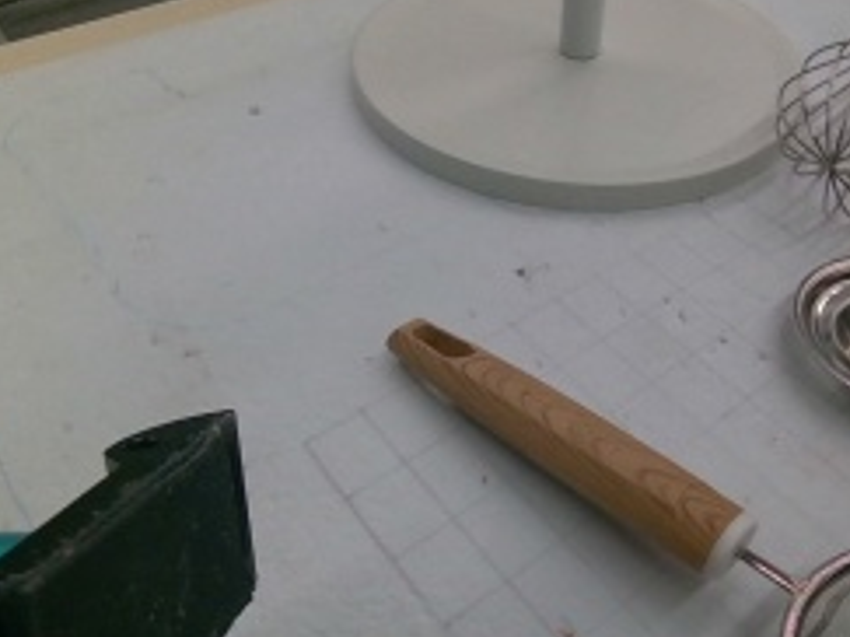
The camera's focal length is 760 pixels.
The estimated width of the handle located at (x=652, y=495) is 0.019 metres.
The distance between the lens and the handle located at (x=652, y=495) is 0.190 metres.
